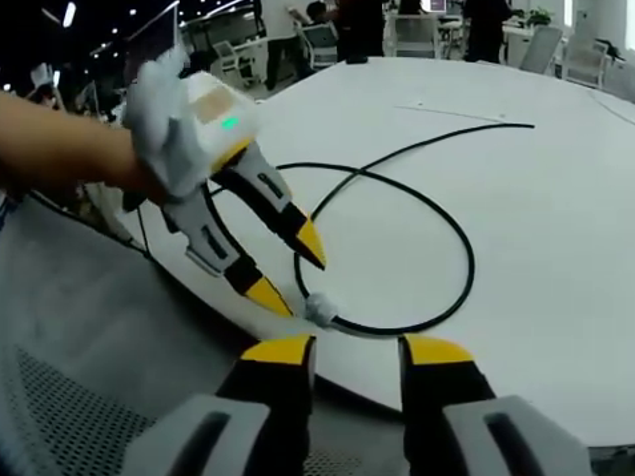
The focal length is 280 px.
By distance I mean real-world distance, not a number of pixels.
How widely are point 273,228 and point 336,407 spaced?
0.16 meters

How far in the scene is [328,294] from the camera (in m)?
0.29

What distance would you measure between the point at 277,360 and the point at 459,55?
12.411ft

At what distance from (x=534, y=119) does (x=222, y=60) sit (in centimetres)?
497.8

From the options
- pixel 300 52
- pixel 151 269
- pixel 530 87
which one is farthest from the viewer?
pixel 300 52

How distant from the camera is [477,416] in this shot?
5.0 centimetres

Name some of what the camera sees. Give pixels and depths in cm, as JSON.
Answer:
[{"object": "gland", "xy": [322, 309], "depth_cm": 26.4}]

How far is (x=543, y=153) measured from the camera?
35.9 cm

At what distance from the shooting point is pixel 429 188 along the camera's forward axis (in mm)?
364

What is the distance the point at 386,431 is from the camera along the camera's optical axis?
0.18 m

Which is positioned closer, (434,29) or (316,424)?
(316,424)

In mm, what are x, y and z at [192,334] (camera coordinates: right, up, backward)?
(-146, -111, -287)

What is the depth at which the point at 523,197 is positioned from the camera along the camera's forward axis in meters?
0.31

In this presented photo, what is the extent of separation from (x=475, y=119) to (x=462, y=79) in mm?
332

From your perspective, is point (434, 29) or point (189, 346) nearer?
point (189, 346)

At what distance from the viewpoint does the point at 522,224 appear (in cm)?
27.9

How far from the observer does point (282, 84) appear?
3.75 metres

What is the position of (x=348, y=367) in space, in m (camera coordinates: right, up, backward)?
(0.023, -0.115, -0.228)
